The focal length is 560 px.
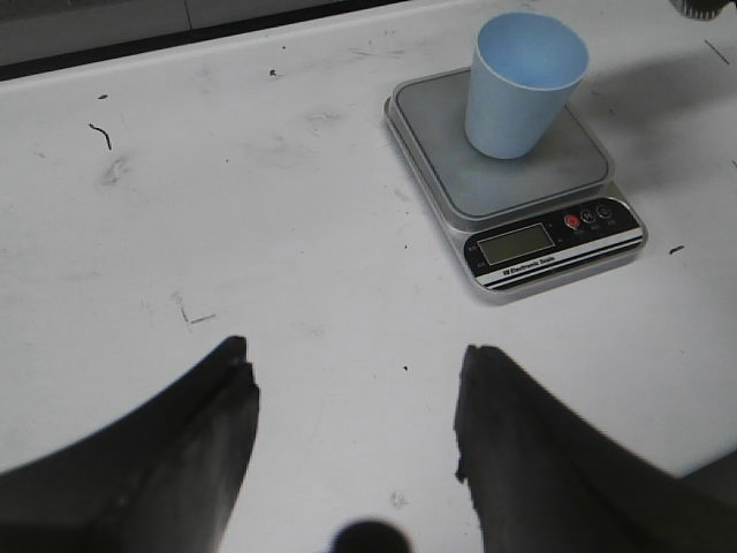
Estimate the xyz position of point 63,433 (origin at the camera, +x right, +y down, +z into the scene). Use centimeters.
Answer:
(-18.4, 11.0, 34.4)

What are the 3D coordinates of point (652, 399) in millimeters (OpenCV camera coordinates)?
(189, 99, 380)

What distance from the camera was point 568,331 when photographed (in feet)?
1.318

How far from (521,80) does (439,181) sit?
95 millimetres

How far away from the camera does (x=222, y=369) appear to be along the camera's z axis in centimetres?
10.1

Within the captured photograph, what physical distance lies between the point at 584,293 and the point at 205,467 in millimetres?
379

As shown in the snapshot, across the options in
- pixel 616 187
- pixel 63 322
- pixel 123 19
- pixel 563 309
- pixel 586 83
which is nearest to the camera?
pixel 63 322

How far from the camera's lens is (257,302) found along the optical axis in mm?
398

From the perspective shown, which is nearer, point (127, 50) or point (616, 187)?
point (616, 187)

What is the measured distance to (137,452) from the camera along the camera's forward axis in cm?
7.4

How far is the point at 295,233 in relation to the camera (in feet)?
1.409

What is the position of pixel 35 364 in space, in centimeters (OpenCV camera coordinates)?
(-21.4, 7.3, 36.5)

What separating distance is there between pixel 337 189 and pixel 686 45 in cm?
40.2

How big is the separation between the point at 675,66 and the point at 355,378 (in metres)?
0.449

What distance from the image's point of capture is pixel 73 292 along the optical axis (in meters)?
0.393

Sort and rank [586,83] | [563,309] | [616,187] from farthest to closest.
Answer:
[586,83] > [616,187] > [563,309]

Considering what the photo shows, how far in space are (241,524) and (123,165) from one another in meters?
0.285

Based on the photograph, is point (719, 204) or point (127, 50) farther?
point (127, 50)

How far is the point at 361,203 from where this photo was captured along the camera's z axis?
44.8 centimetres

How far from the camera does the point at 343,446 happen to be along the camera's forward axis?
1.151 ft

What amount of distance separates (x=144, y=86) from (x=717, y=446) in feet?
1.696

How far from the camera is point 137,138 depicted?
18.39 inches

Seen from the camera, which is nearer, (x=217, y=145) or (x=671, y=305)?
(x=671, y=305)
